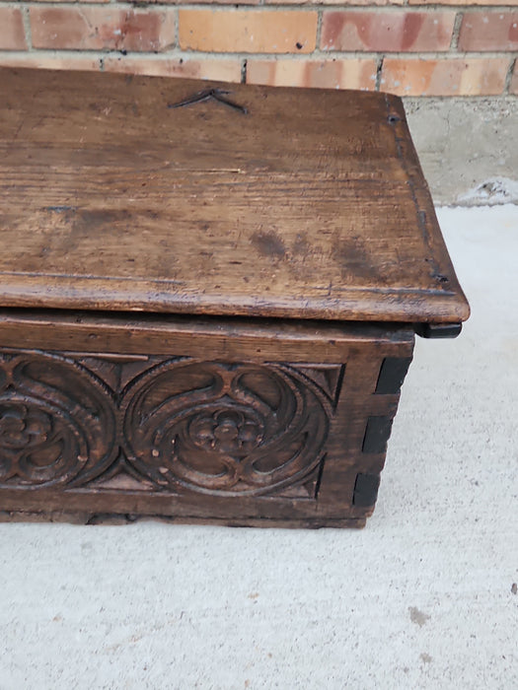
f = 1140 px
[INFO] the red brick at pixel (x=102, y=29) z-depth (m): 1.62
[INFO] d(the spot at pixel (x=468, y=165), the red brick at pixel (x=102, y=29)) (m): 0.61
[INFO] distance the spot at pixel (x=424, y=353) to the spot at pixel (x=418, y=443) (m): 0.18
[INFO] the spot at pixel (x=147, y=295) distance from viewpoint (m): 1.07
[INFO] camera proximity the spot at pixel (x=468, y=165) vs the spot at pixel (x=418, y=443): spot at pixel (x=418, y=443)
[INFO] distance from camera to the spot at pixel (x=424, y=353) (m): 1.51
